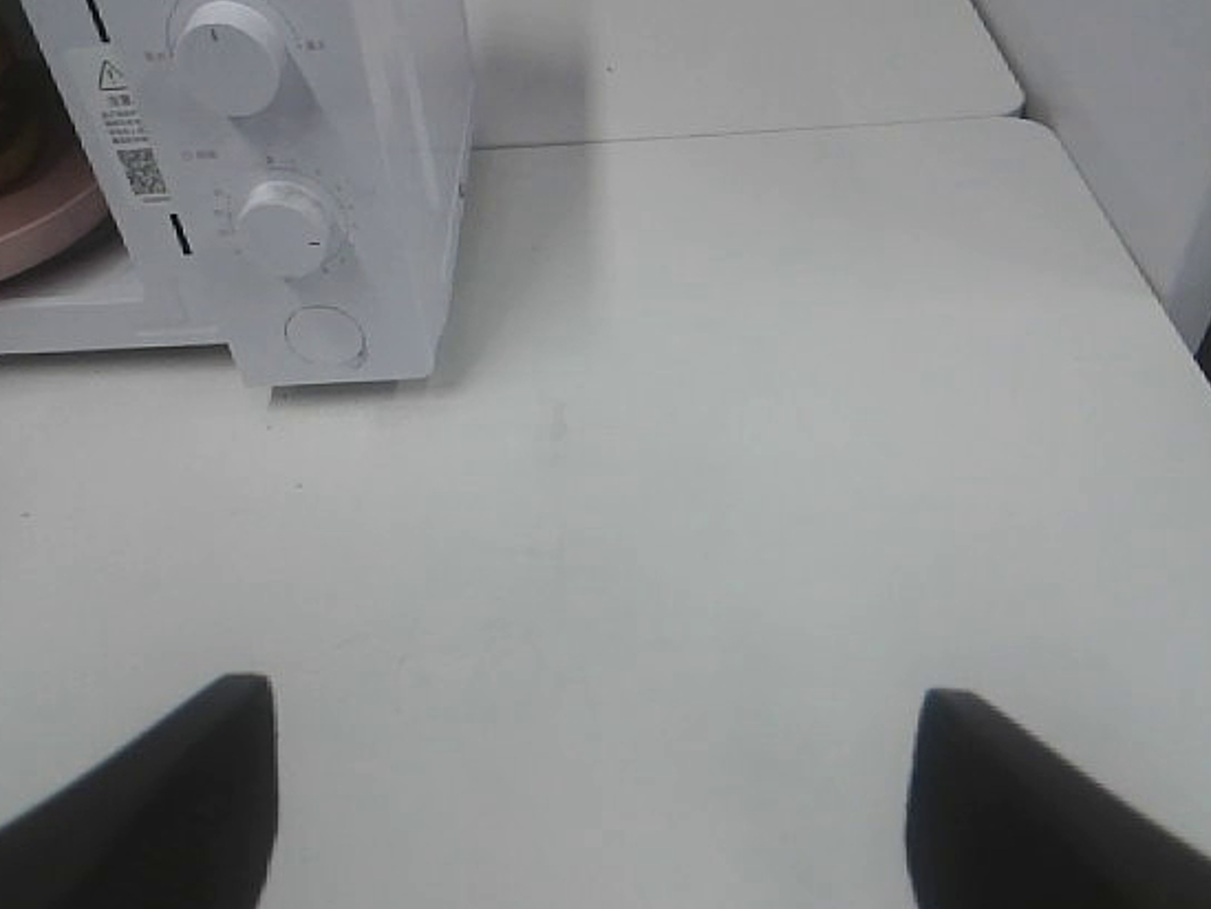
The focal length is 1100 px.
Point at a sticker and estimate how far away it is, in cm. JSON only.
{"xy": [100, 71], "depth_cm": 41.0}
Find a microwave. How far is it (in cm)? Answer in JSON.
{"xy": [245, 179], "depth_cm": 44.1}
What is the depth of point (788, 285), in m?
0.581
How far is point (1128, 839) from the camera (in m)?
0.089
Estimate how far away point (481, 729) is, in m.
0.407
